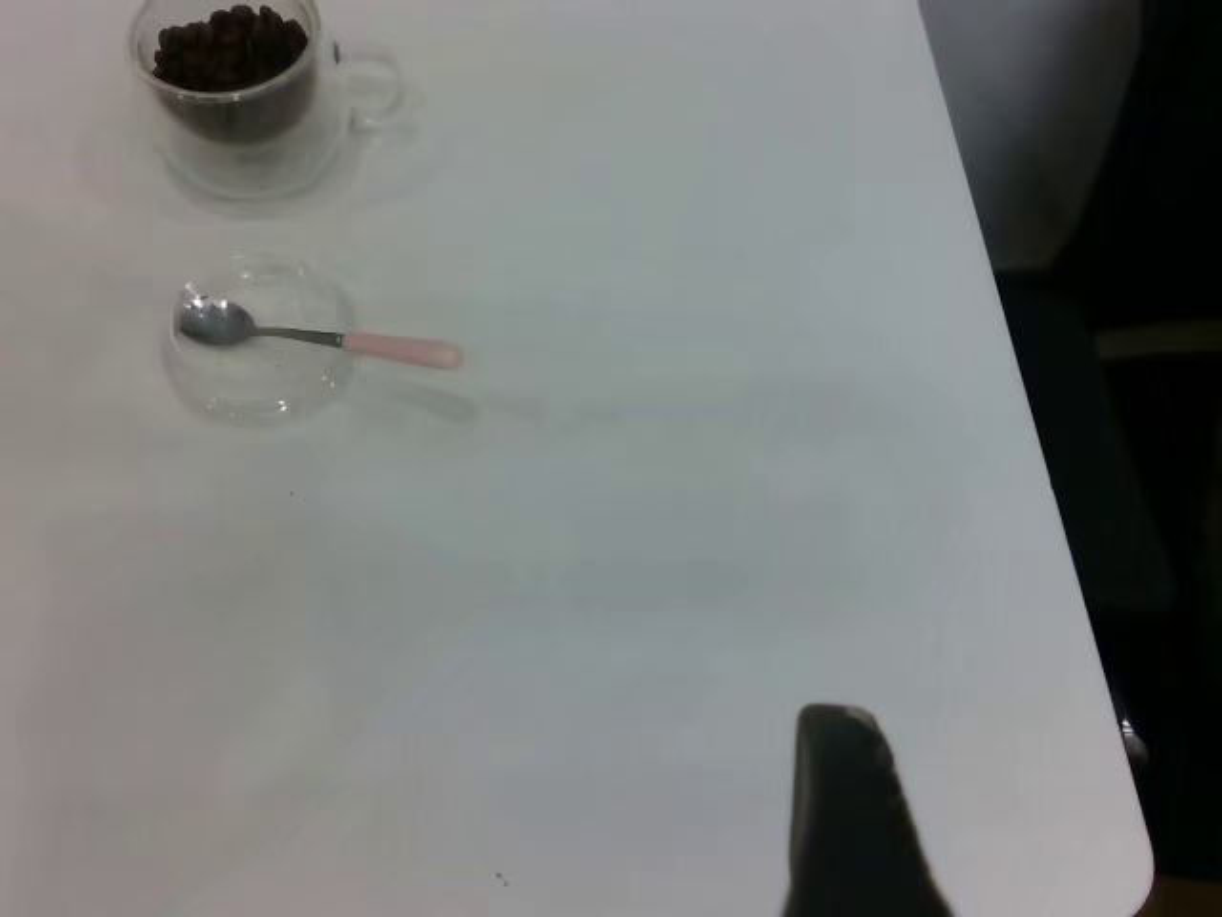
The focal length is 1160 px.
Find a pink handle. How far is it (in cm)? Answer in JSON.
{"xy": [434, 354], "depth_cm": 52.5}
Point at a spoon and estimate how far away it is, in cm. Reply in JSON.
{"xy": [210, 319], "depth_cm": 53.6}
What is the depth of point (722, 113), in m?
0.614
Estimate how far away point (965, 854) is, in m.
0.438
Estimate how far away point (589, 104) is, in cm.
61.3
